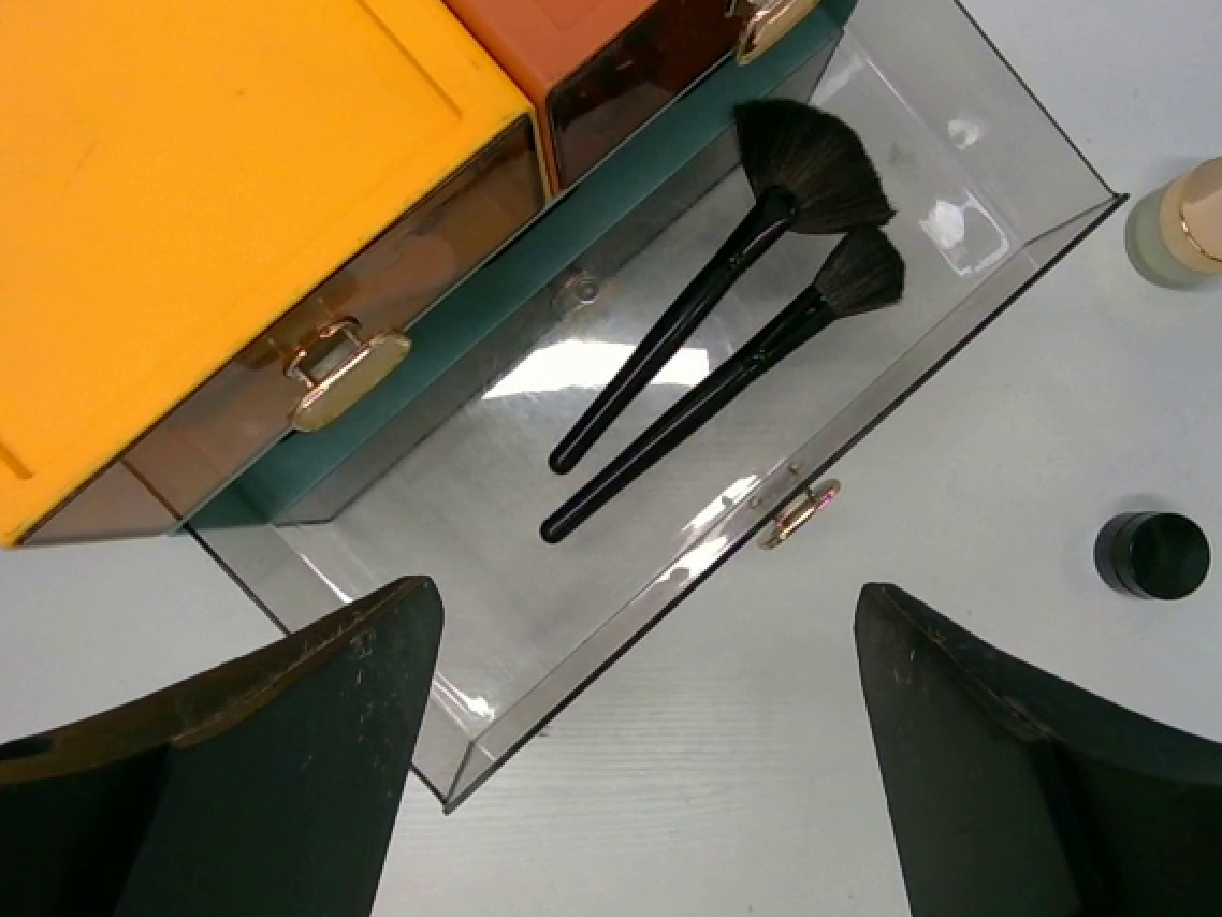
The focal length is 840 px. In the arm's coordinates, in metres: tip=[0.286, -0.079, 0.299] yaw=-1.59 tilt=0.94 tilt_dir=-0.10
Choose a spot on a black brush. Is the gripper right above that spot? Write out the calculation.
Black brush: at (808, 168)
Spot straight below the gripper: (608, 563)
Error right in the picture ≈ 0.079 m
Error up in the picture ≈ 0.165 m
Picture right, in the arm's axes = (cos(yaw), sin(yaw)) = (cos(-1.59), sin(-1.59)) = (-0.019, -1.000)
Picture up, in the arm's axes = (-sin(yaw), cos(yaw)) = (1.000, -0.019)
Move = error right * picture right + error up * picture up = 0.079 * (-0.019, -1.000) + 0.165 * (1.000, -0.019) = (0.163, -0.082) m
Goal = tip + move = (0.286, -0.079) + (0.163, -0.082) = (0.449, -0.161) m
Length of the move = sqrt(0.163^2 + (-0.082)^2) = 0.182 m
Lined up (within 0.02 m)? 0.182 >= 0.02, so no
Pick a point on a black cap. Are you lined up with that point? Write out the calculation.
Black cap: at (1152, 555)
Spot straight below the gripper: (608, 563)
Error right in the picture ≈ 0.273 m
Error up in the picture ≈ 0.004 m
Picture right, in the arm's axes = (cos(yaw), sin(yaw)) = (cos(-1.59), sin(-1.59)) = (-0.019, -1.000)
Picture up, in the arm's axes = (-sin(yaw), cos(yaw)) = (1.000, -0.019)
Move = error right * picture right + error up * picture up = 0.273 * (-0.019, -1.000) + 0.004 * (1.000, -0.019) = (-0.001, -0.273) m
Goal = tip + move = (0.286, -0.079) + (-0.001, -0.273) = (0.285, -0.352) m
Length of the move = sqrt((-0.001)^2 + (-0.273)^2) = 0.273 m
Lined up (within 0.02 m)? 0.273 >= 0.02, so no
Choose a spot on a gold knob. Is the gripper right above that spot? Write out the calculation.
Gold knob: at (351, 366)
Spot straight below the gripper: (608, 563)
Error right in the picture ≈ -0.074 m
Error up in the picture ≈ 0.057 m
Picture right, in the arm's axes = (cos(yaw), sin(yaw)) = (cos(-1.59), sin(-1.59)) = (-0.019, -1.000)
Picture up, in the arm's axes = (-sin(yaw), cos(yaw)) = (1.000, -0.019)
Move = error right * picture right + error up * picture up = -0.074 * (-0.019, -1.000) + 0.057 * (1.000, -0.019) = (0.058, 0.073) m
Goal = tip + move = (0.286, -0.079) + (0.058, 0.073) = (0.344, -0.006) m
Length of the move = sqrt(0.058^2 + 0.073^2) = 0.093 m
Lined up (within 0.02 m)? 0.093 >= 0.02, so no
